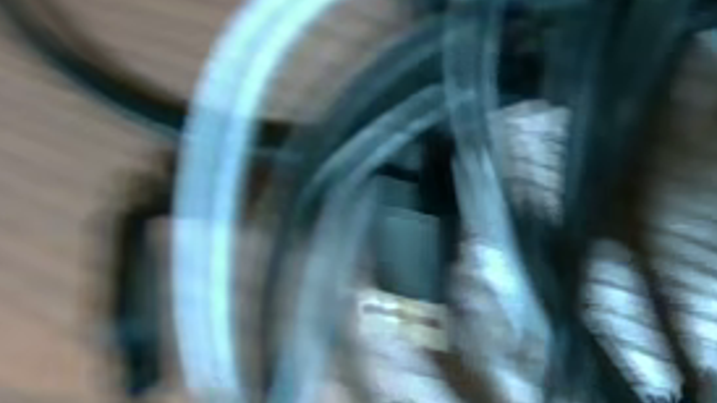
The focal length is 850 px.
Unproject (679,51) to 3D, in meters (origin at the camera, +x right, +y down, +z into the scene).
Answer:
(0.042, -0.020, 0.105)

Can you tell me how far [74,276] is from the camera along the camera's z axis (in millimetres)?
183

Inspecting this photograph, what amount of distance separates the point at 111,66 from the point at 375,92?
0.188 ft

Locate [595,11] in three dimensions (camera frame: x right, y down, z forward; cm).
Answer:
(3.0, -2.4, 10.4)

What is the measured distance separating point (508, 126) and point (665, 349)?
43 mm

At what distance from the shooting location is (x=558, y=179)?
112 mm

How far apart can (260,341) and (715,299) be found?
80mm

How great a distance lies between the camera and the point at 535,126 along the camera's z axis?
0.367 feet

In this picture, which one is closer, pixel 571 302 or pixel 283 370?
pixel 571 302

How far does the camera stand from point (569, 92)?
0.354ft

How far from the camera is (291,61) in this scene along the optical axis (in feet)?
0.455

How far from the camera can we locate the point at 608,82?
0.105 m

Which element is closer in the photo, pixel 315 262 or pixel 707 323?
pixel 707 323

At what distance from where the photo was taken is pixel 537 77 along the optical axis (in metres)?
0.110

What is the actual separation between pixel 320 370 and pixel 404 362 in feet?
0.057

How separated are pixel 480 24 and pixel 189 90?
0.195 feet

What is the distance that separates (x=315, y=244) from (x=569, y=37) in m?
0.056

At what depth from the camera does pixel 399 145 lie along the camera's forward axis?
12.4cm

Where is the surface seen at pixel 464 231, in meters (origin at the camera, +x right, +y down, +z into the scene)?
(0.017, 0.005, 0.130)

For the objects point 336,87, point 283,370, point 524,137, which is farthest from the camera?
point 283,370

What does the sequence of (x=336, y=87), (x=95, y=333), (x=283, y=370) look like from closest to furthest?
(x=336, y=87) → (x=283, y=370) → (x=95, y=333)

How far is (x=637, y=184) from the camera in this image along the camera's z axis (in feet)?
0.380
